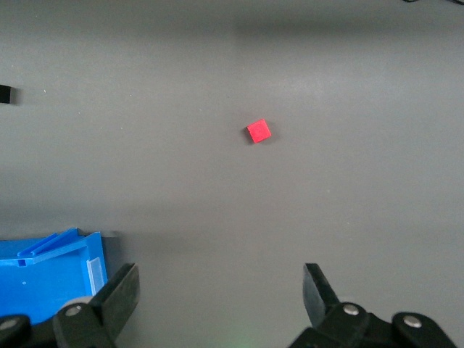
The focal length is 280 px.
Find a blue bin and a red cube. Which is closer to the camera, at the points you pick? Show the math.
Blue bin: pixel (54, 270), depth ≈ 63.0 cm
Red cube: pixel (258, 130), depth ≈ 54.1 cm
Comparison: 54.1 < 63.0
Answer: red cube
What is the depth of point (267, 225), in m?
0.612
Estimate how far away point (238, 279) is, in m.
0.638
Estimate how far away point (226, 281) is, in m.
0.639
